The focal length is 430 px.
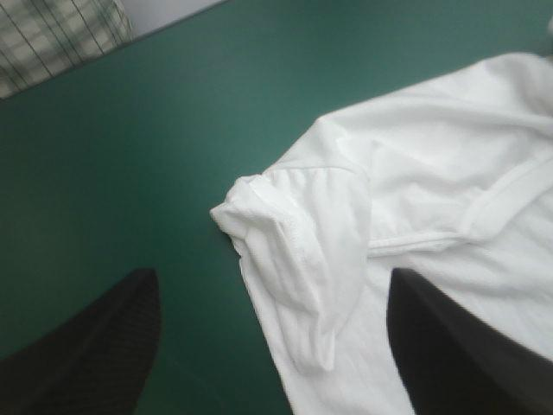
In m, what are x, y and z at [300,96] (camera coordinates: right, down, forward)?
(0.024, -0.078, 0.370)

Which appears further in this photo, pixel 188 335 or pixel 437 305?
pixel 188 335

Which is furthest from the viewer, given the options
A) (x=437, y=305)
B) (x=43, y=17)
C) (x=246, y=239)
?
(x=43, y=17)

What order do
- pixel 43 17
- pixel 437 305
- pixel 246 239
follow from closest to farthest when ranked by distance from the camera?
pixel 437 305
pixel 246 239
pixel 43 17

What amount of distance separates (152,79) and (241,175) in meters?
0.123

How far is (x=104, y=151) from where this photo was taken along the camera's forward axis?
0.369 metres

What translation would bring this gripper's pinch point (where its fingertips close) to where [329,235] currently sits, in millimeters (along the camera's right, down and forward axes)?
(38, 3, 180)

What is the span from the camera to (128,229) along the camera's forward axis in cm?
34.8

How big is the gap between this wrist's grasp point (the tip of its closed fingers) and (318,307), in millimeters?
185

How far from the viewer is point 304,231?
30.1 centimetres

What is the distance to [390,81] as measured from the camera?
367 mm

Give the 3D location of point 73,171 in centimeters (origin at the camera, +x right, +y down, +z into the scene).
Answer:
(-16.9, -1.2, 36.6)

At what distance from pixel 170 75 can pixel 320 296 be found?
23.4cm

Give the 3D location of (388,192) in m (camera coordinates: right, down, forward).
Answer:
(0.091, 0.005, 0.337)

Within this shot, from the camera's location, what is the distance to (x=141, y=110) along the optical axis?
0.378 metres

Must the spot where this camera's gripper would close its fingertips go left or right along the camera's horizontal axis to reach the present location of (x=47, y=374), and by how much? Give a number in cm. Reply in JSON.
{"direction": "left", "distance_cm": 3.7}

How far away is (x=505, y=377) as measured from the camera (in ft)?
0.224

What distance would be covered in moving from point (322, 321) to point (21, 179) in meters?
0.276

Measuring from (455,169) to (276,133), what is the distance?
147mm

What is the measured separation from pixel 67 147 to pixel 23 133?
44mm

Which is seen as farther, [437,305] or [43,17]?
[43,17]

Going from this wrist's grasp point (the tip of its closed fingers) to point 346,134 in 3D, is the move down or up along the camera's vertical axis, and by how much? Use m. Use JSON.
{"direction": "up", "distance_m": 0.074}

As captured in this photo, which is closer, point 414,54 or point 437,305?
point 437,305

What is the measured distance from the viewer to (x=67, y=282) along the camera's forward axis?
0.339 meters

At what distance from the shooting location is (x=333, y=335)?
305 millimetres

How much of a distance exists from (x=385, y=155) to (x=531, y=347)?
0.169 meters

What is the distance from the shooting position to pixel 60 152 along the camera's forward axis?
37.2 centimetres
